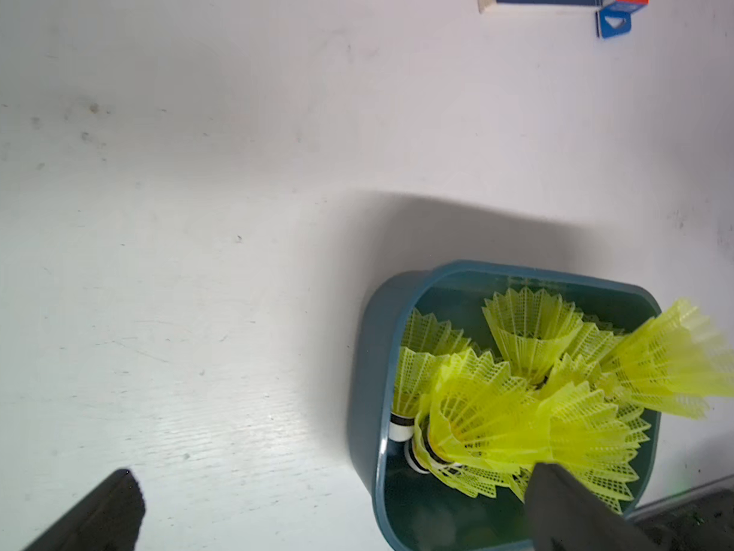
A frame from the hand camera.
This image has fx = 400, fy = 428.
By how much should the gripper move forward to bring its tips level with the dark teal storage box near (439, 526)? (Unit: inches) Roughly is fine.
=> 4
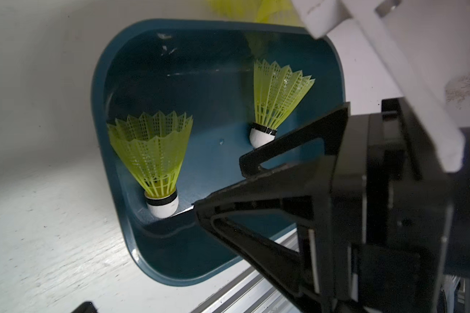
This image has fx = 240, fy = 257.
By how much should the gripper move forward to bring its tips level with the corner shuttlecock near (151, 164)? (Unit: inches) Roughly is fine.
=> 4
